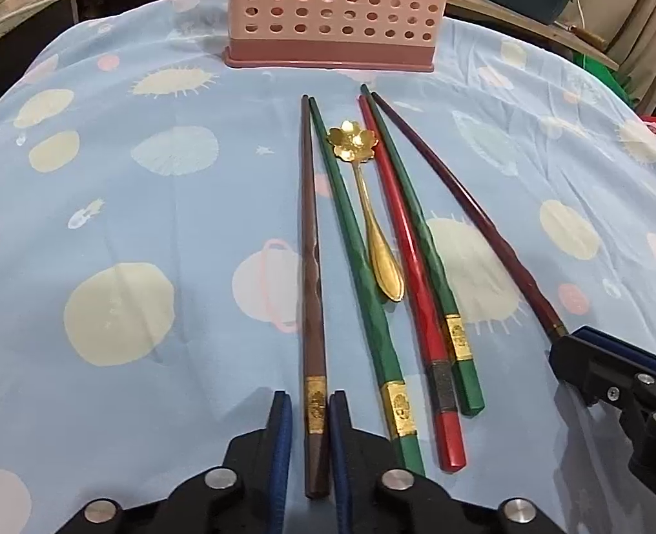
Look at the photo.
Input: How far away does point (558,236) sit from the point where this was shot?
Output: Depth: 202 mm.
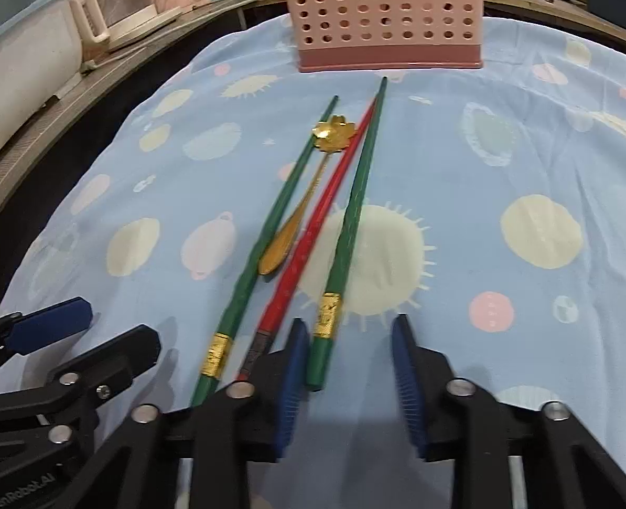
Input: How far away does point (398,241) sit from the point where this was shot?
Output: Depth: 148 mm.
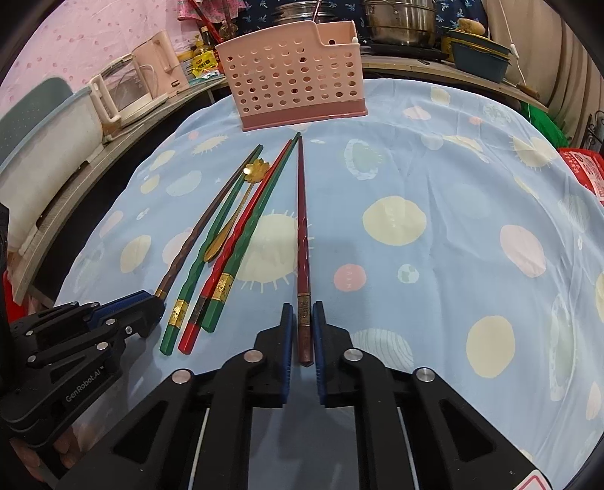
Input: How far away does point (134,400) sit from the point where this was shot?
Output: Depth: 104 mm.
